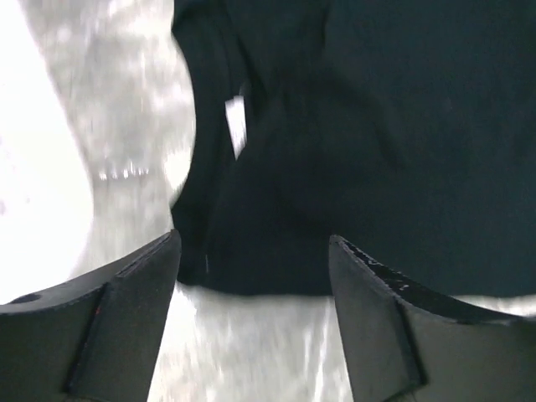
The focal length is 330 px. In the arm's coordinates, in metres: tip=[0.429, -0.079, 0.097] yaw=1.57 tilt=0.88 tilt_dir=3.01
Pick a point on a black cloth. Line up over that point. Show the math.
Black cloth: pixel (391, 110)
Spot straight below the gripper: (242, 228)
Error right in the picture ≈ 0.103 m
Error up in the picture ≈ 0.083 m
Picture right, in the arm's axes = (cos(yaw), sin(yaw)) = (cos(1.57), sin(1.57)) = (0.001, 1.000)
Picture up, in the arm's axes = (-sin(yaw), cos(yaw)) = (-1.000, 0.001)
Move = error right × picture right + error up × picture up = 0.103 × (0.001, 1.000) + 0.083 × (-1.000, 0.001) = (-0.083, 0.103) m
New position = tip + move = (0.429, -0.079) + (-0.083, 0.103) = (0.346, 0.024) m
Length of the move = √((-0.083)² + 0.103²) = 0.132 m
Lined up already (within 0.02 m)? 0.132 ≥ 0.02, so no
